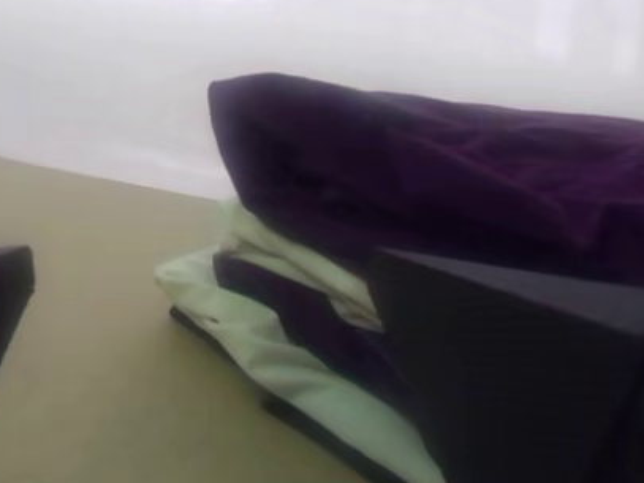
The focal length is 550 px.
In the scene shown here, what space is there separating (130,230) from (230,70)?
10.66 inches

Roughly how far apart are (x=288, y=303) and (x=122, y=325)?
0.115 m

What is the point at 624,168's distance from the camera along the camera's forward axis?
21.9 cm

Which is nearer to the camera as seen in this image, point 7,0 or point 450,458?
point 450,458

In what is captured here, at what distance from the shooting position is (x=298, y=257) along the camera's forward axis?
283 mm

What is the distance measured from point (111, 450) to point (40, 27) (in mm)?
596

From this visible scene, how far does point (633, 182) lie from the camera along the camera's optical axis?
20.4 centimetres

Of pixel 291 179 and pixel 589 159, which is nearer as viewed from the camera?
pixel 589 159

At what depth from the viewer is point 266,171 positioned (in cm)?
29.2

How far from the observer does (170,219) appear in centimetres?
50.0

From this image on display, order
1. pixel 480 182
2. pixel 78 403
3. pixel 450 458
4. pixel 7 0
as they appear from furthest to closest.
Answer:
pixel 7 0 > pixel 78 403 > pixel 480 182 > pixel 450 458

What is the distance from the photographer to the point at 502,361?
75mm

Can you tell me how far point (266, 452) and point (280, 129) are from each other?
0.170 m

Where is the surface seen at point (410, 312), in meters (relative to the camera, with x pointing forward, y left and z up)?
(0.100, -0.017, -0.014)

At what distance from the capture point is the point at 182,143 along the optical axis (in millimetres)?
666

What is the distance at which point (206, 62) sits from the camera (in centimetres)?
62.9

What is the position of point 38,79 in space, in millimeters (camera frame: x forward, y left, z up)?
(633, 377, 209)

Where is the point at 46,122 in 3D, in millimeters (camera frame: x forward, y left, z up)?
(656, 371, 153)

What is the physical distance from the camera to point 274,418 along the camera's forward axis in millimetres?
289

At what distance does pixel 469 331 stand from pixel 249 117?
0.766ft

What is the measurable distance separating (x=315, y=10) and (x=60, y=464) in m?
0.556

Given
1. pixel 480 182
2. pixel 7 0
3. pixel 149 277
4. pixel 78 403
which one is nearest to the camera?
pixel 480 182
